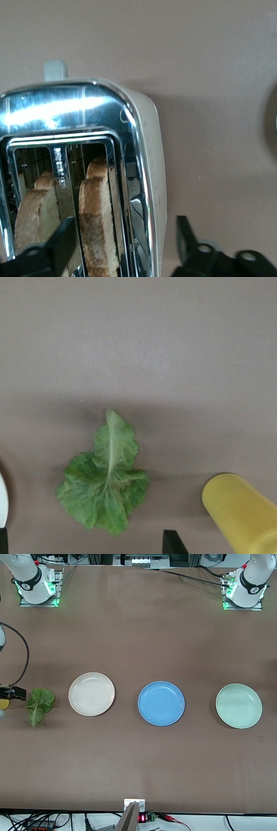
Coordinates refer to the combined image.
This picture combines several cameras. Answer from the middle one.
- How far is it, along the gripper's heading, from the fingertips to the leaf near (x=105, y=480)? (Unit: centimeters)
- 19.1 cm
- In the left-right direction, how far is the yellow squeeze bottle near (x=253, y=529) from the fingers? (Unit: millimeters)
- 149 mm to the right
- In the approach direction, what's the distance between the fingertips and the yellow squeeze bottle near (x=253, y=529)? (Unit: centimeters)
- 7.4 cm
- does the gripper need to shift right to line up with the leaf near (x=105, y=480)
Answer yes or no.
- yes
